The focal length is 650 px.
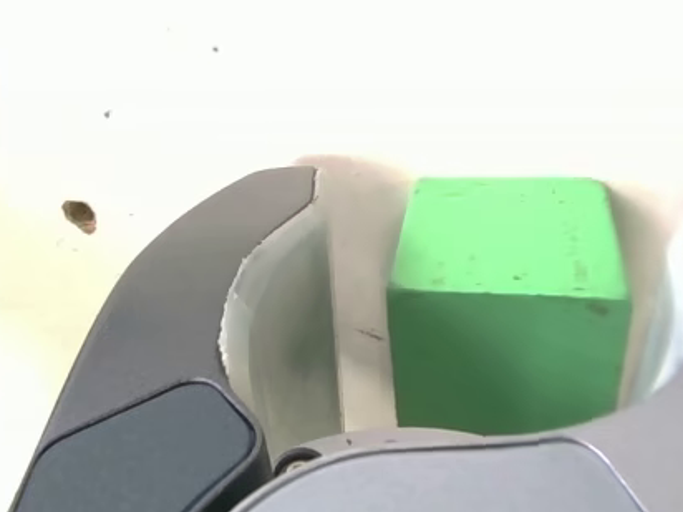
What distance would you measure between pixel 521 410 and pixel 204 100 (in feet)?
0.30

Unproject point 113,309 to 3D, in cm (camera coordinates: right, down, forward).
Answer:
(-3.0, 0.7, 8.5)

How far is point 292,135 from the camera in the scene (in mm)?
144

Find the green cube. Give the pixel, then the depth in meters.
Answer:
(509, 300), 0.108 meters

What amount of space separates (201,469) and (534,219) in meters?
0.08

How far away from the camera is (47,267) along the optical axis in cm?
18.6

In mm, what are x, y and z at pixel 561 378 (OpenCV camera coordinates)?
(38, 21, 113)

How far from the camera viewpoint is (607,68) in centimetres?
12.2

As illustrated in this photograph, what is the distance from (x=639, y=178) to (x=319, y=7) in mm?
73

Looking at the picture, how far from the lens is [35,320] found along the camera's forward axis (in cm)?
20.1

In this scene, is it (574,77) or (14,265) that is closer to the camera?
(574,77)

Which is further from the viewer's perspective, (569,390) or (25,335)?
(25,335)

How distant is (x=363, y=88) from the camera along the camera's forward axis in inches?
5.28

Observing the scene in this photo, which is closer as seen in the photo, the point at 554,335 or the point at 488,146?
the point at 554,335

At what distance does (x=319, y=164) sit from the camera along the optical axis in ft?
0.48

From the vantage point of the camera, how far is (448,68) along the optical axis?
128mm

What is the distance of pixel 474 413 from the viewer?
0.12 meters

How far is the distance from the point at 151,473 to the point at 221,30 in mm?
97
